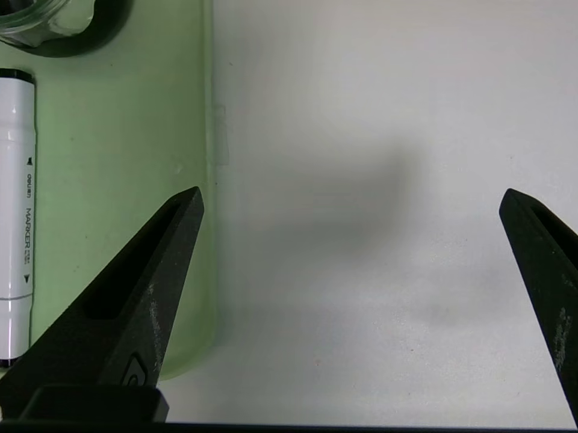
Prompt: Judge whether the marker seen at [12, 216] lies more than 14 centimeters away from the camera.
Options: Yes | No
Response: Yes

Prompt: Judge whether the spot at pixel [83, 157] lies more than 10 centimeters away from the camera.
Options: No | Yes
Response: Yes

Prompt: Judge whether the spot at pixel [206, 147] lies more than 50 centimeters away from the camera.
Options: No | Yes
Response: No

